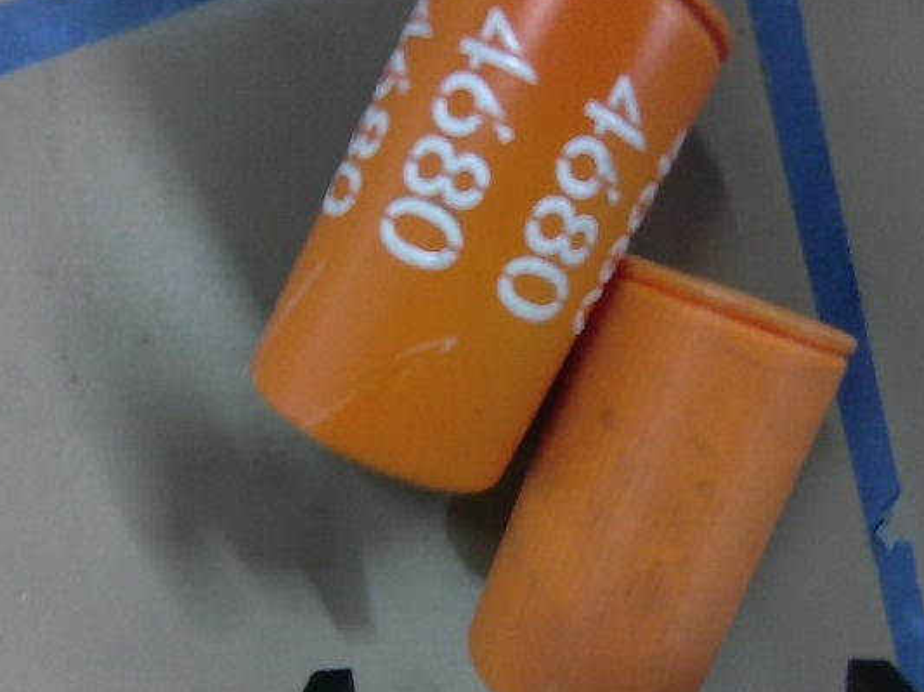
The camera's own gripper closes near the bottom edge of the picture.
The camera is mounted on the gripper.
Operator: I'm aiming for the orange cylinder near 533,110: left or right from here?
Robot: left
